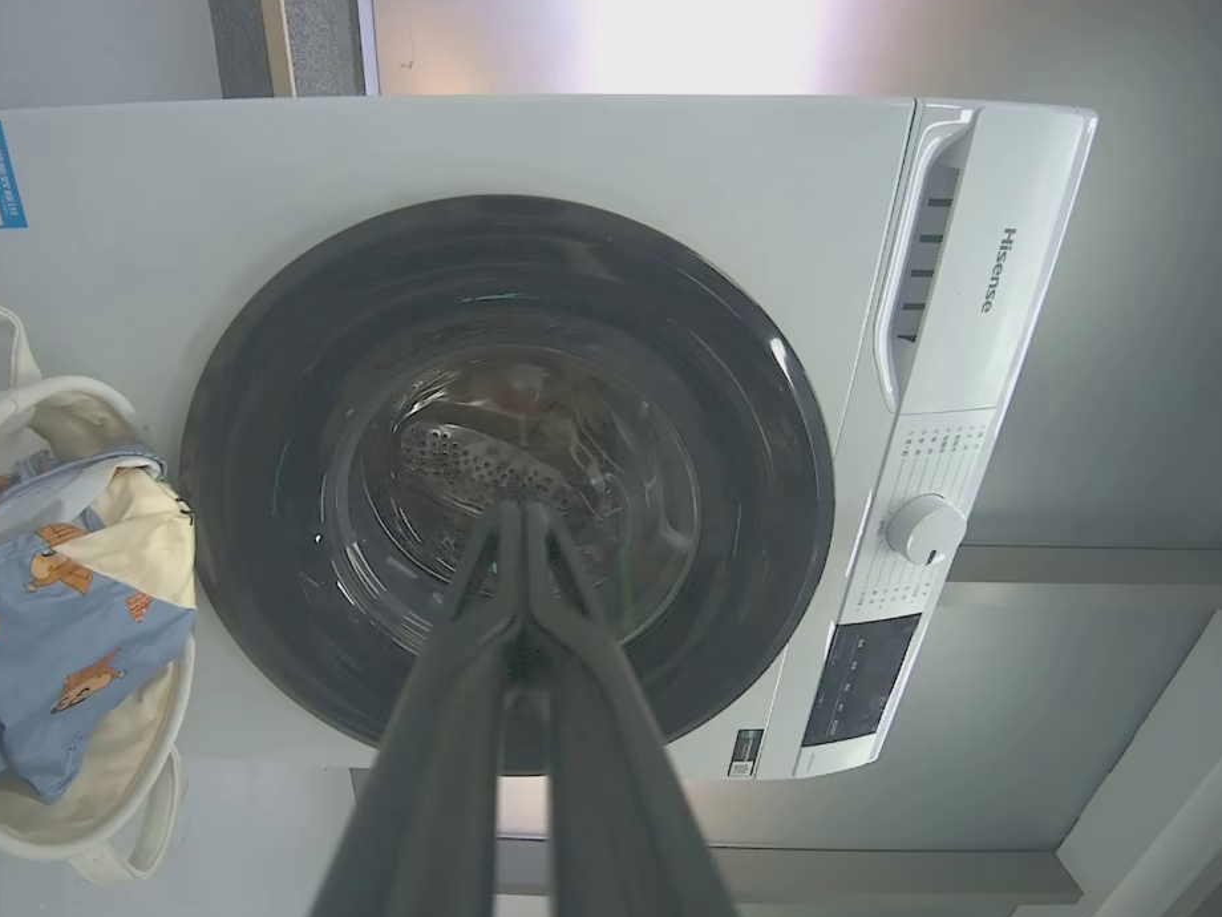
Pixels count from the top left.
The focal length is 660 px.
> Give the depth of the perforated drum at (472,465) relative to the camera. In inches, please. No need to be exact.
~22 inches
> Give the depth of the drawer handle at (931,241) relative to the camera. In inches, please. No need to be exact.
~17 inches
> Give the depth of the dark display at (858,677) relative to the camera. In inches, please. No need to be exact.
~24 inches
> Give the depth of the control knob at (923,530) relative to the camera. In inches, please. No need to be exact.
~20 inches
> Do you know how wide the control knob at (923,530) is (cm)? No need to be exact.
~5 centimeters
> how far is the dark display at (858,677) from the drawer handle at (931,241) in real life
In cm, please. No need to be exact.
~39 centimeters
